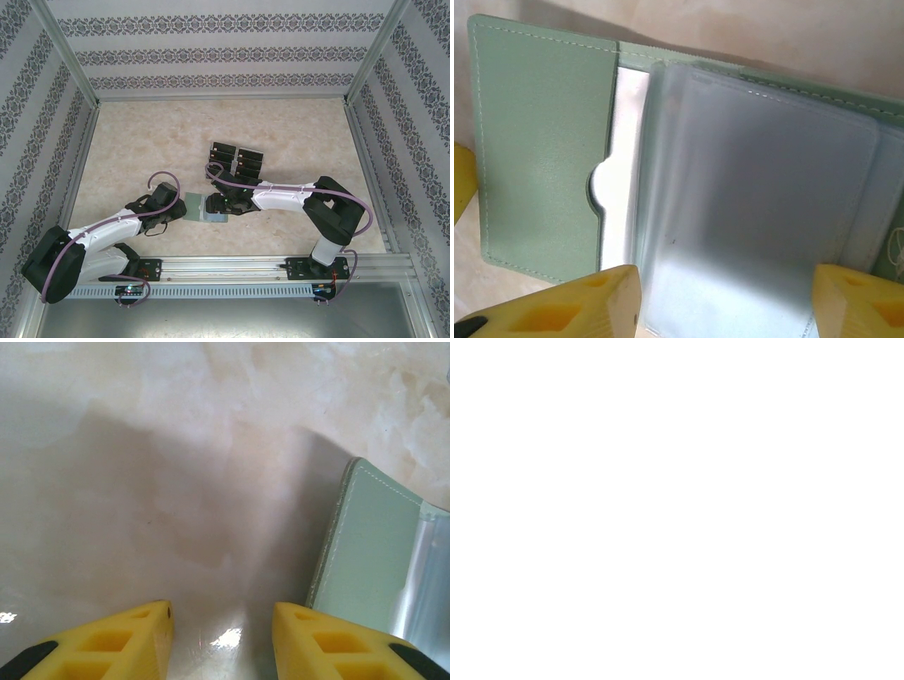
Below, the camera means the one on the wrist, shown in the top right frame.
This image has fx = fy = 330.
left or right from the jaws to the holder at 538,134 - left
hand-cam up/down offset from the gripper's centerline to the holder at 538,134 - up 0.025 meters
